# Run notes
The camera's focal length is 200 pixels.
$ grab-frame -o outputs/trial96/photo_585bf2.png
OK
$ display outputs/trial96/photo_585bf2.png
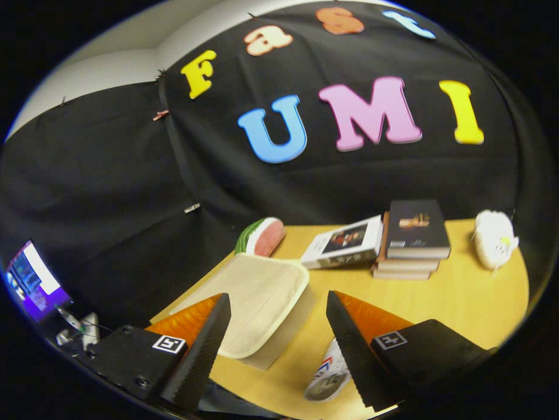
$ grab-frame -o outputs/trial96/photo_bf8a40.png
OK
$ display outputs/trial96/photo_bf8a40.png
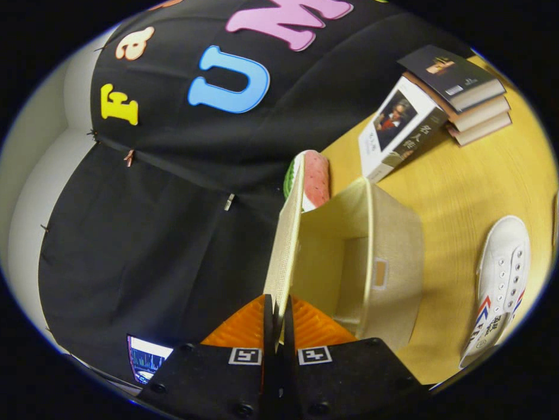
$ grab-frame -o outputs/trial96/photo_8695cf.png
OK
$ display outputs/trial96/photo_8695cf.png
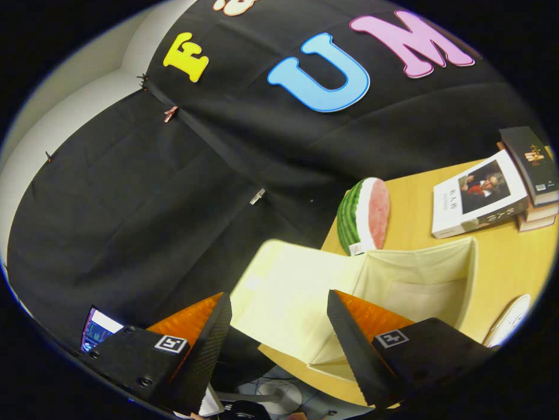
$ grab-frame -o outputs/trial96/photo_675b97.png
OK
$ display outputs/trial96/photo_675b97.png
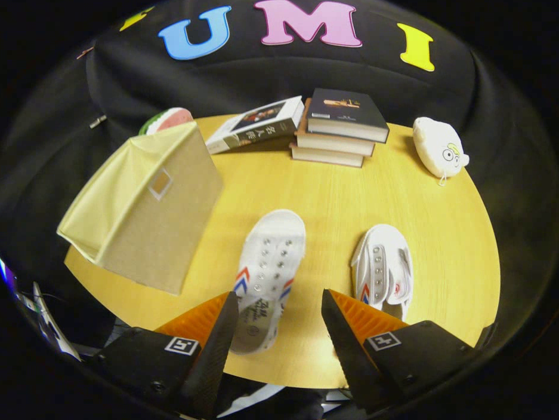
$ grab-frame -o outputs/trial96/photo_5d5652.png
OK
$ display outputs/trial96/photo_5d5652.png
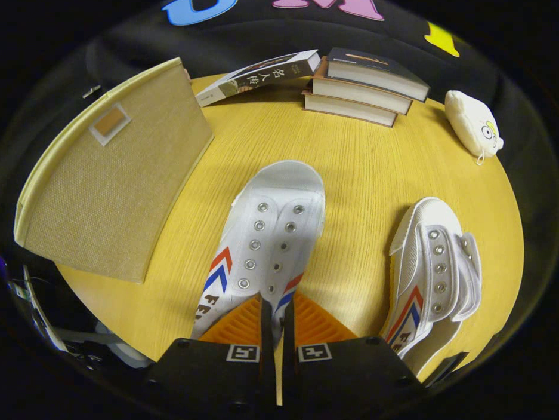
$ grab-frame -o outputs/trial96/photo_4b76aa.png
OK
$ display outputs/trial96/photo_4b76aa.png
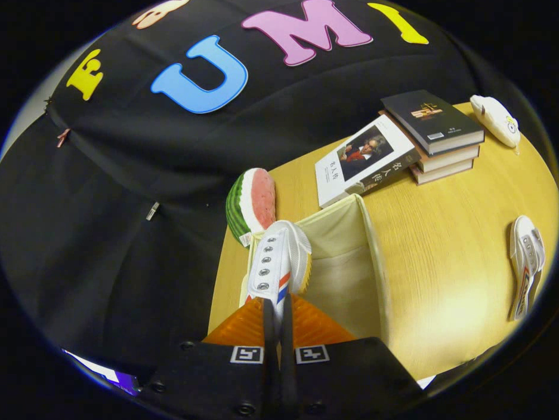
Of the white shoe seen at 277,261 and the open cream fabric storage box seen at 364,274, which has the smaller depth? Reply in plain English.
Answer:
Out of the white shoe seen at 277,261 and the open cream fabric storage box seen at 364,274, closest to the camera is the white shoe.
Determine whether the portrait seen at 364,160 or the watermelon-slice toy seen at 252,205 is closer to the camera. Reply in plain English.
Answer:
Between the portrait seen at 364,160 and the watermelon-slice toy seen at 252,205, the lens is nearest to the portrait.
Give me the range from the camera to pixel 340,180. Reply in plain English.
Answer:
The scene depth at pixel 340,180 is 43.3 cm.
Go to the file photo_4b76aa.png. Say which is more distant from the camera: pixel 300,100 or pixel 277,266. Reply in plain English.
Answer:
Of pixel 300,100 and pixel 277,266, the camera is farther from pixel 300,100.
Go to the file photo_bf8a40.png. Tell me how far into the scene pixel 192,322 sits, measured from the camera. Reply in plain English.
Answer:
The camera sees pixel 192,322 at a depth of 71.8 cm.
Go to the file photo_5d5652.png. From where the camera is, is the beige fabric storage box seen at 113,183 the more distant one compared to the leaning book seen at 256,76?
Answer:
No
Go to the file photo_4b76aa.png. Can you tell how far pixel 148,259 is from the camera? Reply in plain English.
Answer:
The z-distance from the camera to pixel 148,259 is 70.6 cm.
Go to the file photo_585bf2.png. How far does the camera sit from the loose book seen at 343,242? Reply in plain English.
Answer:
The depth of the loose book seen at 343,242 is 55.0 cm.
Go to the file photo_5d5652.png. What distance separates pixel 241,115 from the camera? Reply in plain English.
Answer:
From the lens, pixel 241,115 is about 32.5 cm away.
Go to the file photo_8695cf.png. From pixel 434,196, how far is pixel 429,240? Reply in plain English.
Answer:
Pixel 434,196 and pixel 429,240 are 13.7 cm apart.
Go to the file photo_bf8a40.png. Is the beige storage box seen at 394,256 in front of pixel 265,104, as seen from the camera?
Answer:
Yes
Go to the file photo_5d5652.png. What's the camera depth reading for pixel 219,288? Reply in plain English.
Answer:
Along the camera's viewing axis, pixel 219,288 is 13.7 cm out.
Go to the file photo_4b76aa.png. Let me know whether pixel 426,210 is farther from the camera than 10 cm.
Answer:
Yes
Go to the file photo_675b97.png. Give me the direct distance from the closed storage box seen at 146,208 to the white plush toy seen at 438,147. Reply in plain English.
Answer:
The estimated distance from the white plush toy seen at 438,147 to the closed storage box seen at 146,208 is 57.8 cm.
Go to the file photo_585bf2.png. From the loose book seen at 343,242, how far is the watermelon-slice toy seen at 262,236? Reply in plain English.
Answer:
distance from the loose book seen at 343,242 to the watermelon-slice toy seen at 262,236 is roughly 29.8 cm
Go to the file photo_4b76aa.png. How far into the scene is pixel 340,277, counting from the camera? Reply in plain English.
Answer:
The estimated depth of pixel 340,277 from the camera is 35.8 cm.
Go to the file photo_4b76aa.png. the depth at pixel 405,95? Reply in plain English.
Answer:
The camera sees pixel 405,95 at a depth of 38.9 cm.
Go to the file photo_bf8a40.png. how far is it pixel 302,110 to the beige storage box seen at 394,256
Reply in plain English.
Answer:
Between pixel 302,110 and the beige storage box seen at 394,256, the distance is 66.5 cm.
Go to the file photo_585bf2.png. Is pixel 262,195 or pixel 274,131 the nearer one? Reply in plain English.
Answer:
Depth-wise, of pixel 262,195 and pixel 274,131, the nearer is pixel 274,131.
